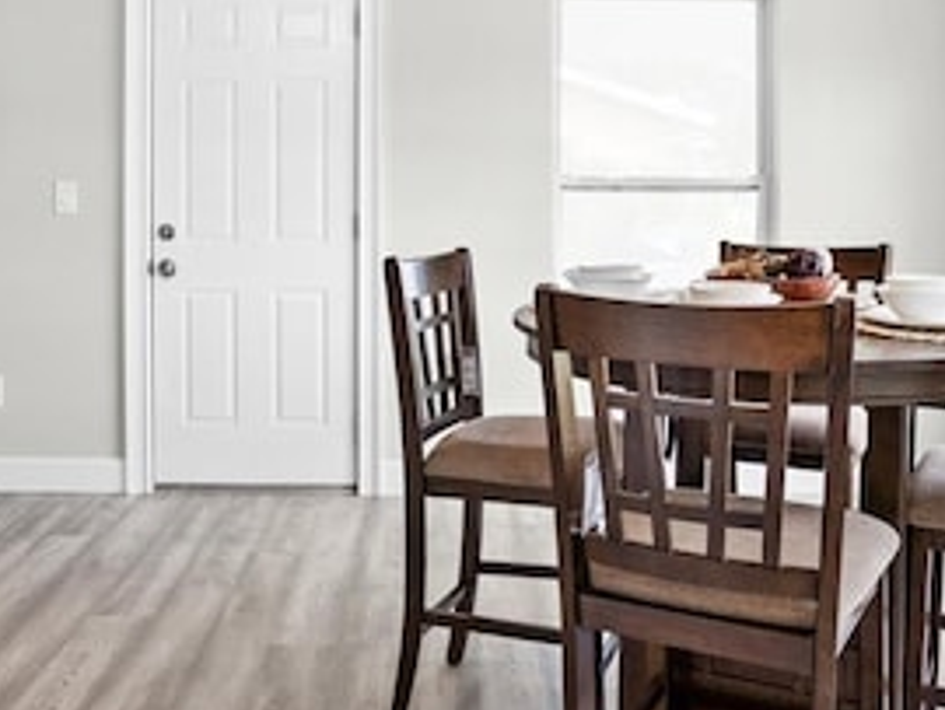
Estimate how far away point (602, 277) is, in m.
2.354
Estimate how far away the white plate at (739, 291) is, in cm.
210.5
